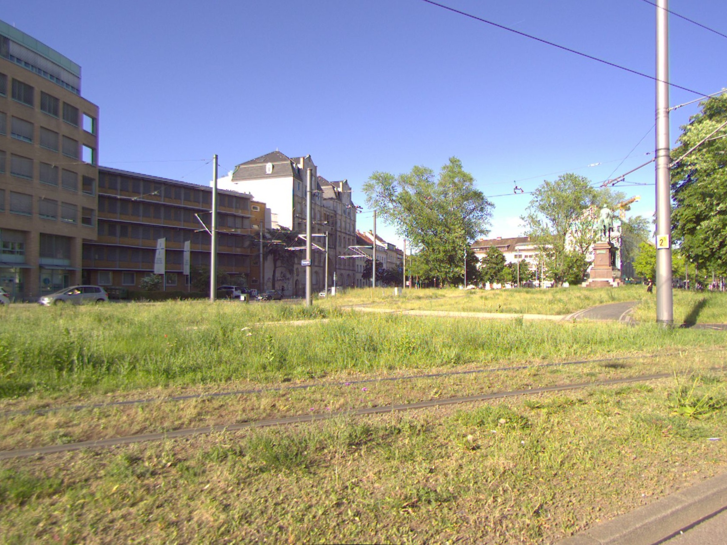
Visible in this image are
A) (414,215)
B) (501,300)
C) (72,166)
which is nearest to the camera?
(501,300)

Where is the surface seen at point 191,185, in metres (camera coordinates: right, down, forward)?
(-26.20, -12.72, 67.84)

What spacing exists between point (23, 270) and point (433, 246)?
5186 centimetres

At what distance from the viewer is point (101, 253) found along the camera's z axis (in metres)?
57.9

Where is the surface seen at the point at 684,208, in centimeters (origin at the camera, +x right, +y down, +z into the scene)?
(2650, -505, 3726)

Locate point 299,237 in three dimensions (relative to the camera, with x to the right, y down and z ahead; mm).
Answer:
(-10582, -5644, 74101)

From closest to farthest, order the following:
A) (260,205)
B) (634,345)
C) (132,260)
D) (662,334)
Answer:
1. (634,345)
2. (662,334)
3. (132,260)
4. (260,205)

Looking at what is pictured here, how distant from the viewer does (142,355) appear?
7331 mm

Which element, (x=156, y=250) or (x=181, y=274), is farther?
(x=181, y=274)

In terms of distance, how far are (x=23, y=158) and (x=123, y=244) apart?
57.5 feet

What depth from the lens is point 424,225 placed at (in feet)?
237

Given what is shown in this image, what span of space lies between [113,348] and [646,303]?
75.9ft

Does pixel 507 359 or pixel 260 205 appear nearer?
pixel 507 359

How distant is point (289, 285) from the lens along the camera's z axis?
254 ft

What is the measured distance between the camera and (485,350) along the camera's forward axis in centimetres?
937

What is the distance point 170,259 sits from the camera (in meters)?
65.3

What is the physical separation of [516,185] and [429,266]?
175 feet

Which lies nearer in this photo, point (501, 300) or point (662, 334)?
point (662, 334)

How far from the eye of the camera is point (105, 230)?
2310 inches

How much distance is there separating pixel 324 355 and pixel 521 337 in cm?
532

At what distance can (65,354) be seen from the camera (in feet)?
21.4

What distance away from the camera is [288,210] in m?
77.8

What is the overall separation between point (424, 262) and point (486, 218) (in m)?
19.1
